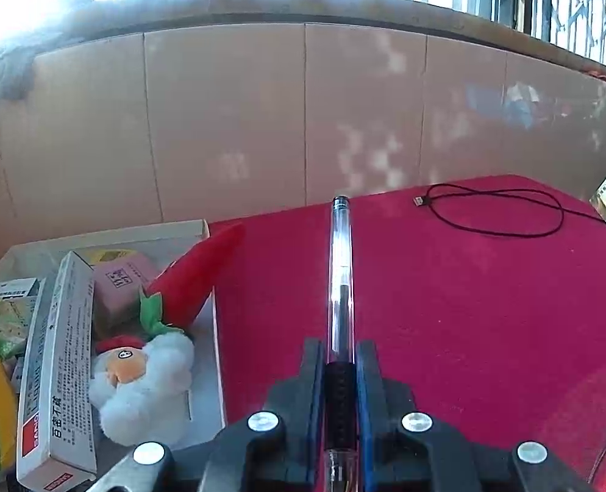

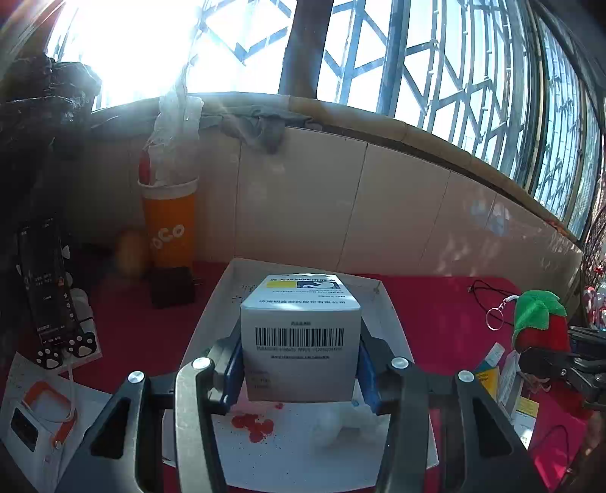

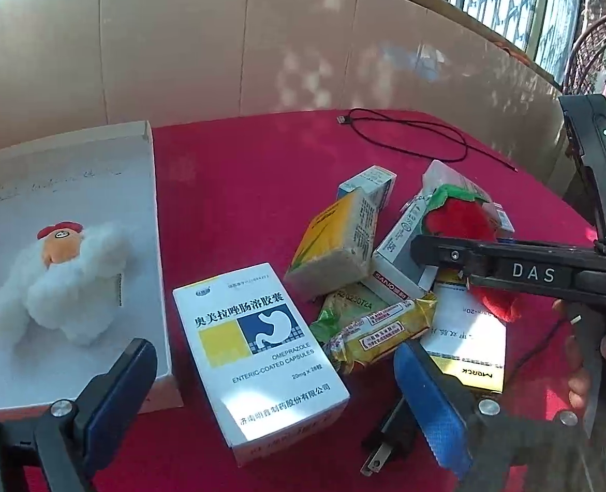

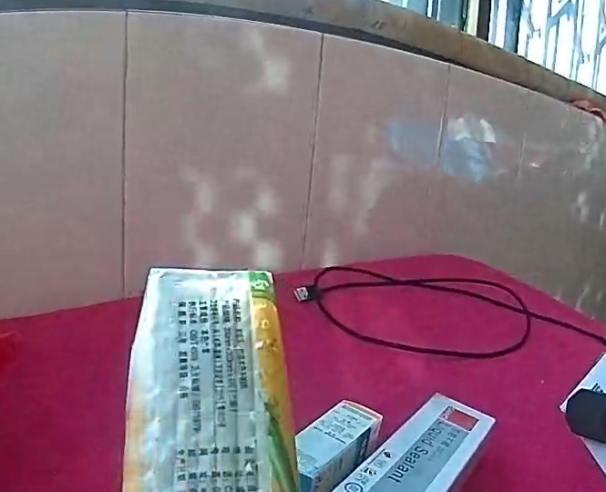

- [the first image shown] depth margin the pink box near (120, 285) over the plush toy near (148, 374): 9.8 centimetres.
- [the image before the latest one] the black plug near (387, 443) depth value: 12.6 centimetres.
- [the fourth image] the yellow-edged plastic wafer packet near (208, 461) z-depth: 8.4 centimetres.
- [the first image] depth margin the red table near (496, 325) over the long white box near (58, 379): 12.8 centimetres.
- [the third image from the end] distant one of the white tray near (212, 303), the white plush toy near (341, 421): The white tray.
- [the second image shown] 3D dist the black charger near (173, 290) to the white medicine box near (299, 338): 26.4 centimetres.
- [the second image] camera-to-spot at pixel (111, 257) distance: 33.6 centimetres.
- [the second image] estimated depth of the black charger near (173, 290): 28.6 centimetres.
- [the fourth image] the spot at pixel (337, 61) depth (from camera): 55.0 centimetres.
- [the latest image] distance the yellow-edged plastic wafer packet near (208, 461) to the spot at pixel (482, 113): 71.4 centimetres.
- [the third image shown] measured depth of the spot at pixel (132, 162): 30.7 centimetres.
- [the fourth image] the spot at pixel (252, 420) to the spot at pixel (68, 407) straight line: 27.0 centimetres.
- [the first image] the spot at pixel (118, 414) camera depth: 15.7 centimetres.
